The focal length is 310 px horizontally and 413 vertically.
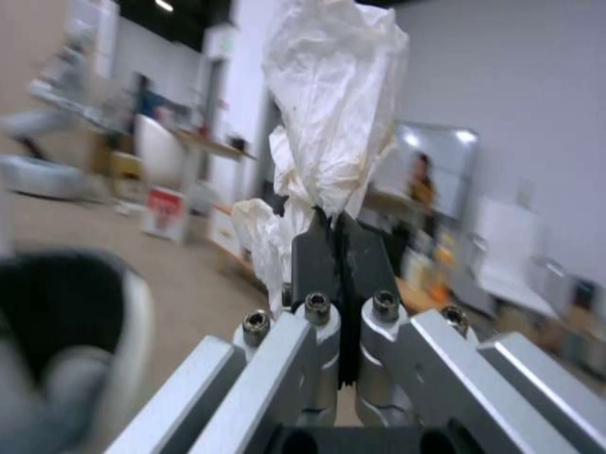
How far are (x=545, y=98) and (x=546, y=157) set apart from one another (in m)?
0.506

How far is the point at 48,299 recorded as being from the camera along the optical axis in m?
0.305

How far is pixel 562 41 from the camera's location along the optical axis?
11.018ft

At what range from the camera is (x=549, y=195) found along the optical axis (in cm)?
340.9

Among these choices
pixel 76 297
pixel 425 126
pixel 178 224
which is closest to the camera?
pixel 76 297

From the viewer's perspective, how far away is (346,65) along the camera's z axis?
13.5 centimetres

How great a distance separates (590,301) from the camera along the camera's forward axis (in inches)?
106.49

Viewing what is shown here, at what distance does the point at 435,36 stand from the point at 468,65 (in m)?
0.614

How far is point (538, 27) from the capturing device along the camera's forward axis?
3511 millimetres

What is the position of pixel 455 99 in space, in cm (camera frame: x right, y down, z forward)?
(204.5, -131.0, 415.5)

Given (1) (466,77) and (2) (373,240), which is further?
(1) (466,77)

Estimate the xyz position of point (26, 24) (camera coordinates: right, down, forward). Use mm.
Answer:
(-2622, -1448, 2905)

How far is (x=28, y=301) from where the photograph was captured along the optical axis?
0.977 ft

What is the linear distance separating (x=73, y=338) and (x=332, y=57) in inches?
13.28

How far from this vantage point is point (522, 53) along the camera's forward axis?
11.851 feet

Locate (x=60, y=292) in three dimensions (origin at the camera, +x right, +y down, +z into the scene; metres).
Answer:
(-0.246, 0.048, 0.307)

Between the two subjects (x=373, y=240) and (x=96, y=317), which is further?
(x=96, y=317)

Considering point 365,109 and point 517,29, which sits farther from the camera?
point 517,29

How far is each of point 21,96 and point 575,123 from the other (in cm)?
557.0

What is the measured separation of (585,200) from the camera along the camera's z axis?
3.189 m

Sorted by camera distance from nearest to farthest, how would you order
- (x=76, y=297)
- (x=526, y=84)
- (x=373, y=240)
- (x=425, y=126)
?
1. (x=373, y=240)
2. (x=76, y=297)
3. (x=526, y=84)
4. (x=425, y=126)

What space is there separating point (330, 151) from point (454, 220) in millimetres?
4397

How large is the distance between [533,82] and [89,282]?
14.783ft
